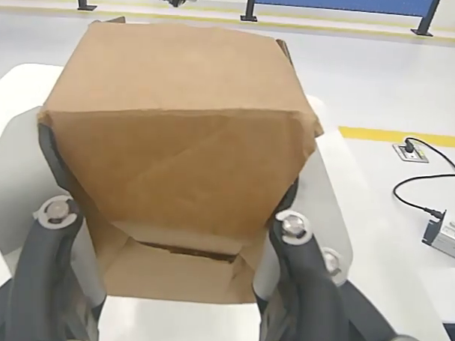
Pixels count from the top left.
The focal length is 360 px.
Question: Whats the length of the cardboard located at <184, 132>
Report lengths in millimeters. A rough figure will do. Leave out the unit.
Answer: 94

Question: I need the width of the cardboard located at <184, 132>. Report lengths in millimeters. A rough figure will do. Leave out the unit.
Answer: 64

